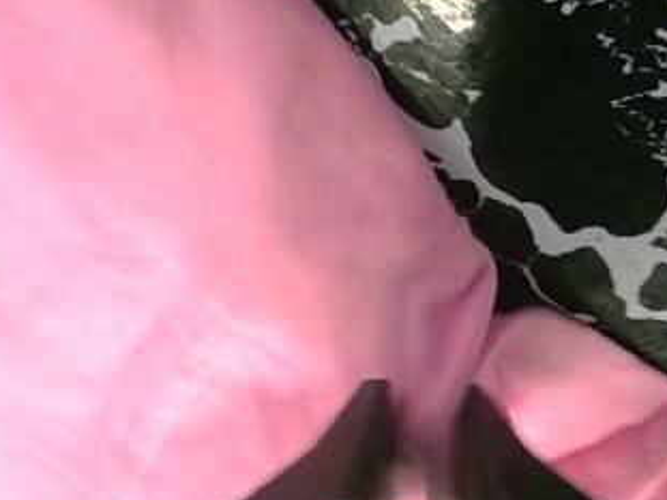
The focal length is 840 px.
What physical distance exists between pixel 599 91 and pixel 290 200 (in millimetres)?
51

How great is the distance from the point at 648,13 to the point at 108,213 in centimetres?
9.8

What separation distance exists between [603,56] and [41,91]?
90 millimetres

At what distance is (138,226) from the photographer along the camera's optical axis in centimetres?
15.6

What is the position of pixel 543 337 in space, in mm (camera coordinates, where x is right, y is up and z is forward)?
(36, -15, 141)

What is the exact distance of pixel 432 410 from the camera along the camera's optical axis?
14.2cm

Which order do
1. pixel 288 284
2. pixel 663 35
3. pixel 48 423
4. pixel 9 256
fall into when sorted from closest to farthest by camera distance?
pixel 663 35 → pixel 288 284 → pixel 9 256 → pixel 48 423

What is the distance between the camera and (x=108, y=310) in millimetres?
175

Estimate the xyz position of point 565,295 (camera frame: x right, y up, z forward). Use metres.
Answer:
(0.039, -0.008, 0.140)

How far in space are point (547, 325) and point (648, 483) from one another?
3.6cm

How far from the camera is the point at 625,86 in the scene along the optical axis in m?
0.113

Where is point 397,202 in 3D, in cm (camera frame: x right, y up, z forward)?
(1.0, 0.7, 13.2)

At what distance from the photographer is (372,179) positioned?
13.1 cm

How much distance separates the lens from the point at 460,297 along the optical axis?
137 mm

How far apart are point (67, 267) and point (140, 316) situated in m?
0.017

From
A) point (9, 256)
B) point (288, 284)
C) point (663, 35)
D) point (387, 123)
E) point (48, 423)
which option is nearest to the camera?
point (663, 35)

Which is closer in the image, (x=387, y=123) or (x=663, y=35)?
(x=663, y=35)

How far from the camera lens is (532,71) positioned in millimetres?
117

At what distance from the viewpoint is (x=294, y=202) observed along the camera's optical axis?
0.138m

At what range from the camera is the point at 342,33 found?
0.404 feet

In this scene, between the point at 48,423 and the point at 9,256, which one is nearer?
the point at 9,256

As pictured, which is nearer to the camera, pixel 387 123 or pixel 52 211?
pixel 387 123

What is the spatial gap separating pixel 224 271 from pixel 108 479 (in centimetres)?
8.9
